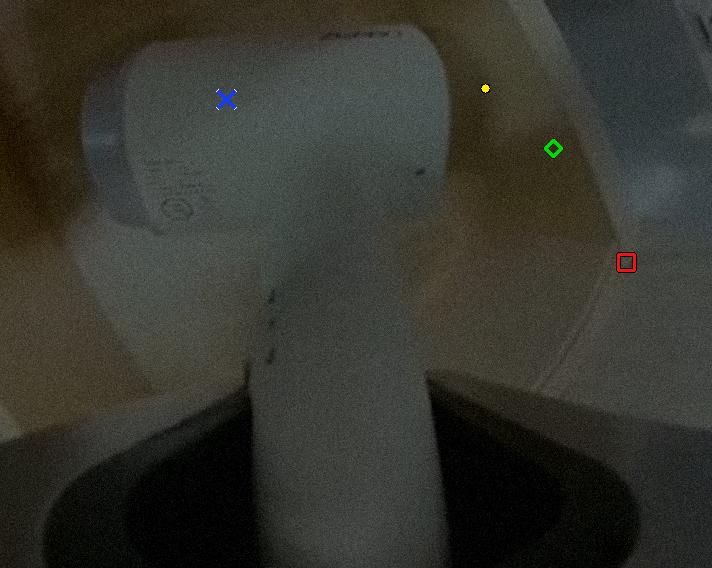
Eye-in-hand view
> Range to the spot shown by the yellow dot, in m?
0.151
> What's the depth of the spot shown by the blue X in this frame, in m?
0.102
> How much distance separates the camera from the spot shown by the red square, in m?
0.143
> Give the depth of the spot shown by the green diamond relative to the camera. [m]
0.140
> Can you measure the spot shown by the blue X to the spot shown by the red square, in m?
0.152
